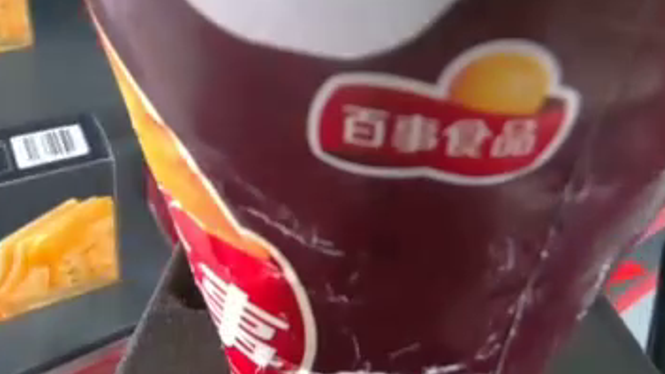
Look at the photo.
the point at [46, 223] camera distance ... 298 mm
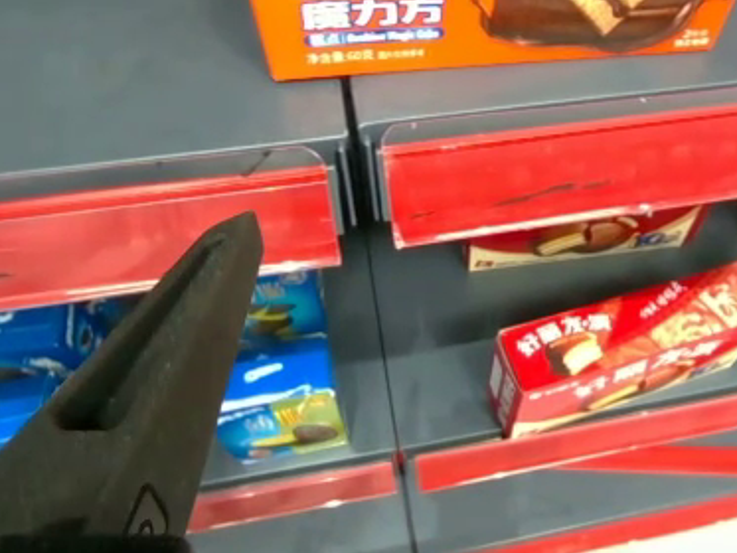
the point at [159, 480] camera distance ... 87 mm
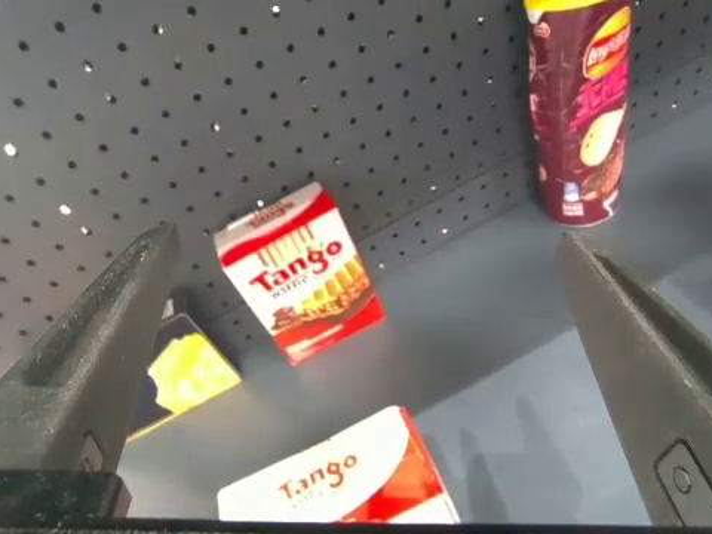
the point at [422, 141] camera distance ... 422 mm
